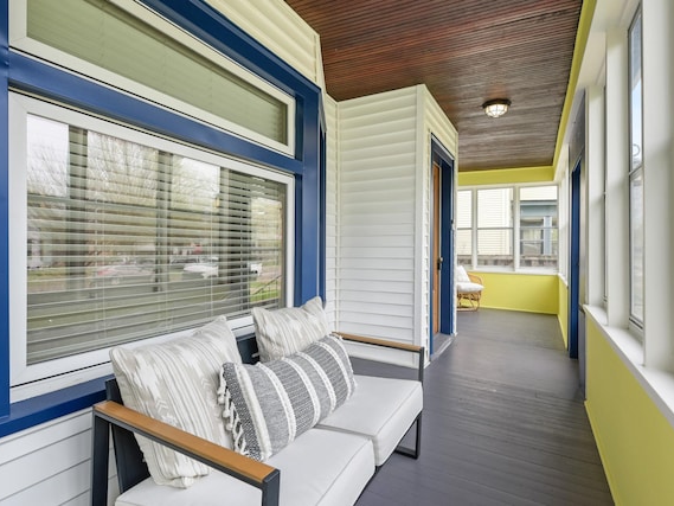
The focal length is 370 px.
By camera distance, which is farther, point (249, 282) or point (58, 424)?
point (249, 282)

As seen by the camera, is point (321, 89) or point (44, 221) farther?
point (321, 89)

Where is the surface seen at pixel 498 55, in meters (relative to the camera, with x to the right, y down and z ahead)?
(1.36, -1.67, 3.05)

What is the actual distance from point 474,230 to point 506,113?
12.6ft

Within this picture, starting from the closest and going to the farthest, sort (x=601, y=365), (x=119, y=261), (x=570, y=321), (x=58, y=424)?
(x=58, y=424) → (x=119, y=261) → (x=601, y=365) → (x=570, y=321)

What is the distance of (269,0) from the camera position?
2.33m

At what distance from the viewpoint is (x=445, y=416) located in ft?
8.97

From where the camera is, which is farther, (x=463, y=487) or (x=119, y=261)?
(x=463, y=487)

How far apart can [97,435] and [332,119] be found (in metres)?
3.58

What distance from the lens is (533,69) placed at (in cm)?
330

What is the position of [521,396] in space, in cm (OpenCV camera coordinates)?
(158, 122, 308)

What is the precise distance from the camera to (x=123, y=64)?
1.57 m

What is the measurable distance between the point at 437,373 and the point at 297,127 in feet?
8.81

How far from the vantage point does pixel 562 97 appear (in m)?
3.90

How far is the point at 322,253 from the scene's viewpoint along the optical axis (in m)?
3.71

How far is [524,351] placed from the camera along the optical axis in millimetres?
4432

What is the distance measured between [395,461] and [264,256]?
153 cm

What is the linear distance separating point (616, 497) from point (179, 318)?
7.73 feet

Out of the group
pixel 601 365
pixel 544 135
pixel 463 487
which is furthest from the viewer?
pixel 544 135

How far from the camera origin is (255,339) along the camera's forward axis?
2022 mm

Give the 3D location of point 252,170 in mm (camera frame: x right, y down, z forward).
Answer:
(-535, -529, 2338)

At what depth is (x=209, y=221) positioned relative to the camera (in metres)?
2.05

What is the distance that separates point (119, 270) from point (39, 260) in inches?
11.7
